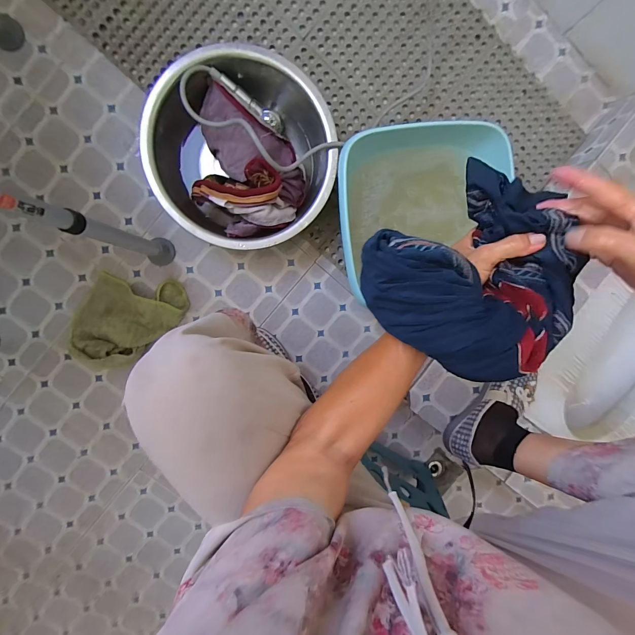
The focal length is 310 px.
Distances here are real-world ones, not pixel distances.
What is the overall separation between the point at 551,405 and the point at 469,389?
0.213m

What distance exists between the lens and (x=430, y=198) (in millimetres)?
607

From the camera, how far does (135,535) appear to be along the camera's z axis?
0.723m

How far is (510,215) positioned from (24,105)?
0.899m

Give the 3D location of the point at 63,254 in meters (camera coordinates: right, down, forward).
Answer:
(-0.537, -0.133, 0.652)

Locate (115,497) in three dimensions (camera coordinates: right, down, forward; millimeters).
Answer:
(-464, 414, 709)

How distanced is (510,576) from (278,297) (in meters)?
0.559

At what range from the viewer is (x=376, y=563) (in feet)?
0.706

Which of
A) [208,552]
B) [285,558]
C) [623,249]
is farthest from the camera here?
[623,249]

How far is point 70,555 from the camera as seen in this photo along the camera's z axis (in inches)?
28.47

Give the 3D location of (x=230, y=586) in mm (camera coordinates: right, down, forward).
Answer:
(-50, 154, 177)

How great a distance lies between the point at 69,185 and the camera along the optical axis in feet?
2.067

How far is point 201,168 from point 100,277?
0.305 meters

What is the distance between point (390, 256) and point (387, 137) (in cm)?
41.0

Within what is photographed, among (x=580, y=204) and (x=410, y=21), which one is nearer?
(x=580, y=204)

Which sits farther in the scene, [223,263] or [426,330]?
[223,263]

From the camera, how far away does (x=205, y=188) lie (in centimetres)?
57.1

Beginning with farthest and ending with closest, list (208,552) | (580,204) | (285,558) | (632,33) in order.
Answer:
(632,33) → (580,204) → (208,552) → (285,558)

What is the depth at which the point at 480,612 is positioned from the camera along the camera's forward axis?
19.2cm

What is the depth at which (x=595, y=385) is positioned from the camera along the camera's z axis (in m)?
0.748

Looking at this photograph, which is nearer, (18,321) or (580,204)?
(580,204)

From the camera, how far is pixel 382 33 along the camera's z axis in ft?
2.061

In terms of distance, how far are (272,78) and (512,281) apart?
0.592 metres
